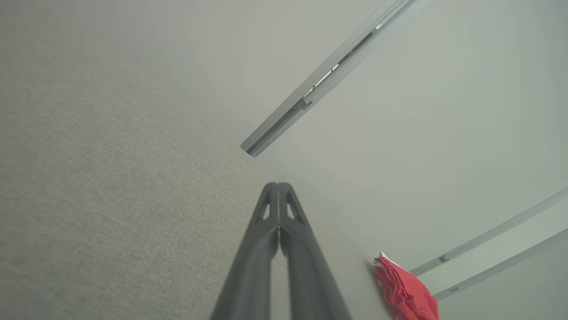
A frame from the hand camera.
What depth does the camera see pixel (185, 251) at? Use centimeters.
19.6 centimeters.
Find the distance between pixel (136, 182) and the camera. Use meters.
I'd say 0.204 meters.
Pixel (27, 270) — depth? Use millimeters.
Maybe 119 millimeters.
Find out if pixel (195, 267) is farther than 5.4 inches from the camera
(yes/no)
Yes
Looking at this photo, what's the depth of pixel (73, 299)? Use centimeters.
Its depth is about 12.7 centimeters.
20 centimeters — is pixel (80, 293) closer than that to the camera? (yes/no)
Yes
